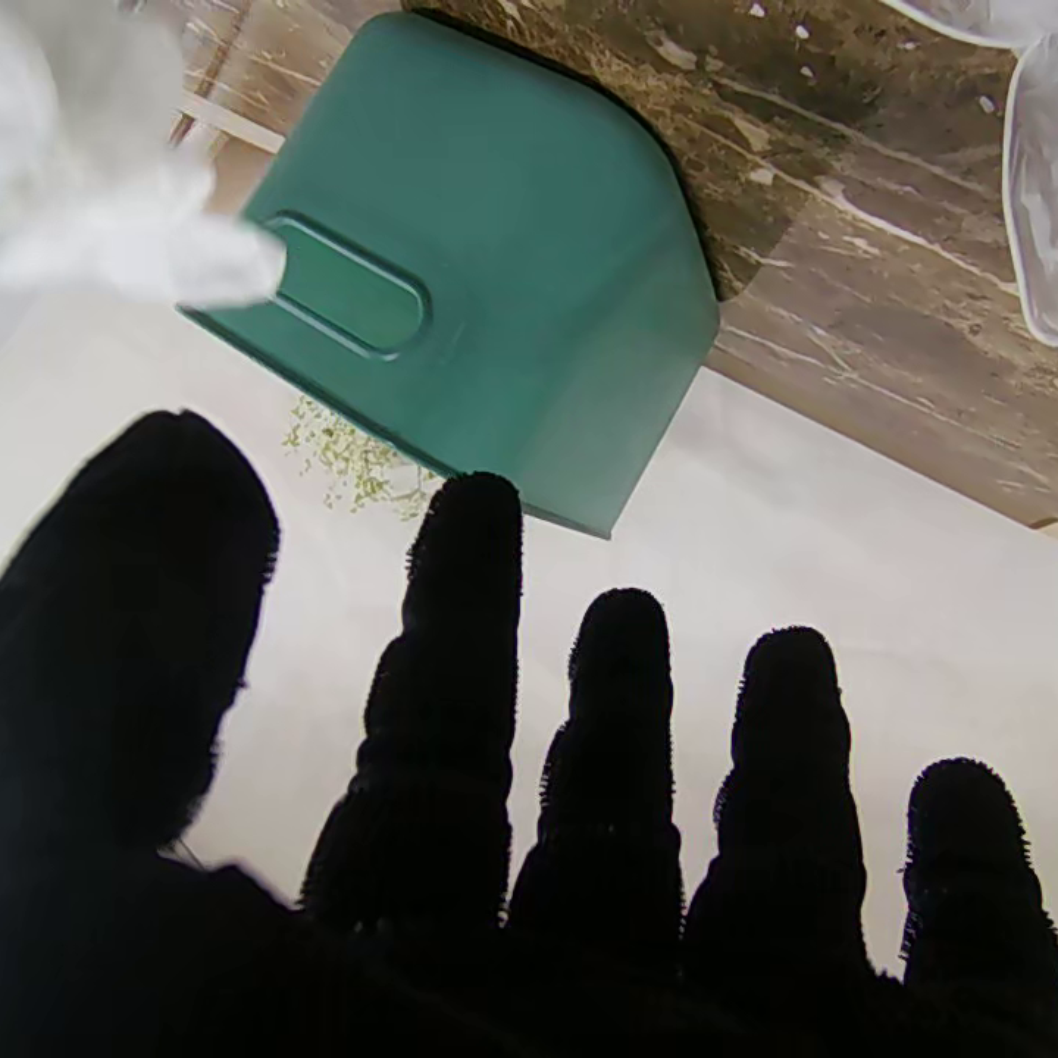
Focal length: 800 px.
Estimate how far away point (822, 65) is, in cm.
20.2
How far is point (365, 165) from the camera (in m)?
0.292
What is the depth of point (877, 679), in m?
0.564
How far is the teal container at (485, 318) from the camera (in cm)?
28.0
